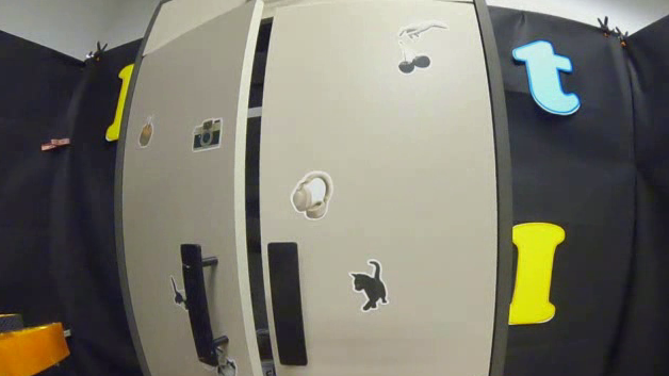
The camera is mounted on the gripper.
The shoe cabinet seen at (381,356) has a depth from the camera of 32.4 cm.
distance from the shoe cabinet seen at (381,356) to the spot at pixel (631,181) is roughly 93.1 cm
The spot at pixel (353,209) is at a depth of 34.5 cm.
Looking at the spot at pixel (625,126) and the spot at pixel (430,300), what sits nearer the lens is the spot at pixel (430,300).
The distance from the spot at pixel (353,209) to the spot at pixel (437,295) is 13.5 cm.
The photo places the spot at pixel (436,301) at a depth of 32.3 cm.
